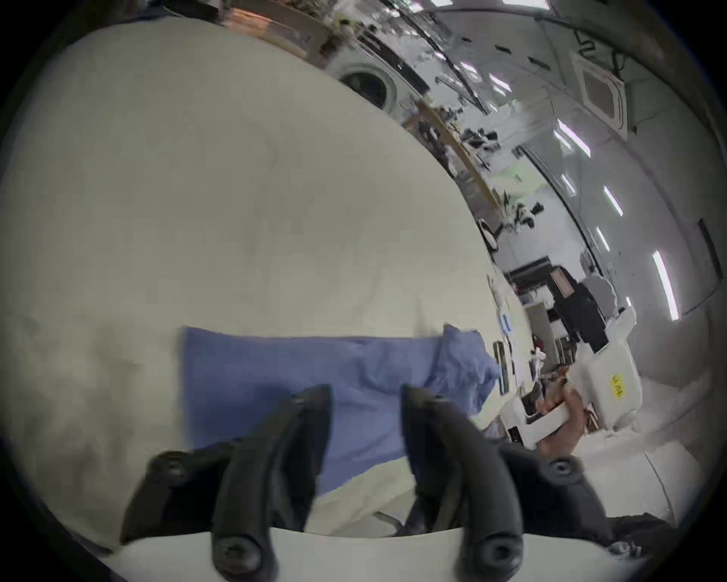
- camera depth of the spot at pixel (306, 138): 27.9 centimeters
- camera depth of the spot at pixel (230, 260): 15.8 centimeters
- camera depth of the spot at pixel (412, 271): 35.7 centimeters
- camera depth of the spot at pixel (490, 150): 486.2 centimeters
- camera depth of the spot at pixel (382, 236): 32.7 centimeters
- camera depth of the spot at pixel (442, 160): 360.2 centimeters
